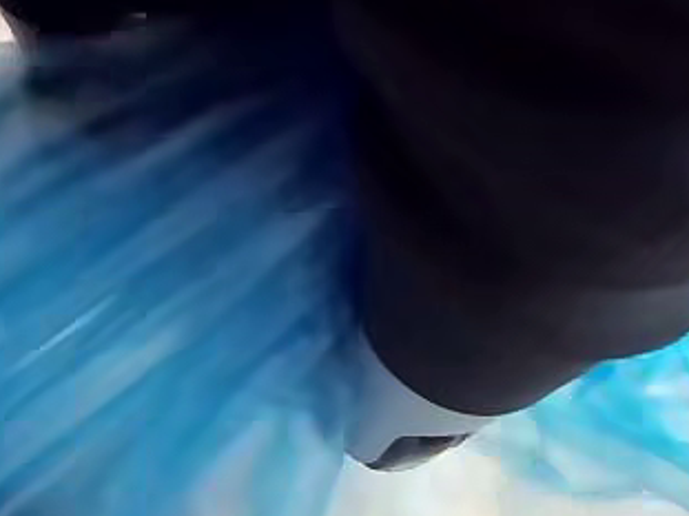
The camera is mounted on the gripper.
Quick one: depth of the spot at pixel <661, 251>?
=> 6.7 cm.
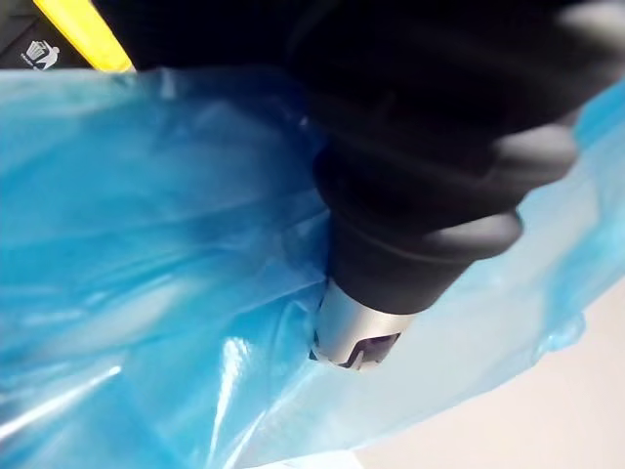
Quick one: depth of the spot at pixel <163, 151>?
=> 9.6 cm.
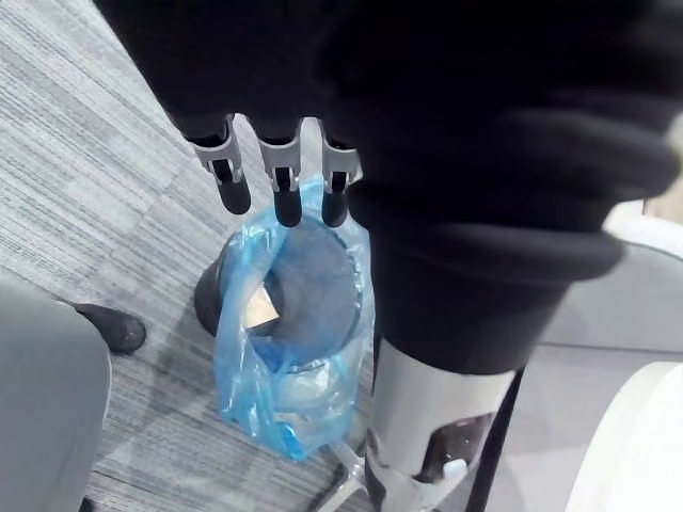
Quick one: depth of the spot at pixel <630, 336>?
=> 67.8 cm.
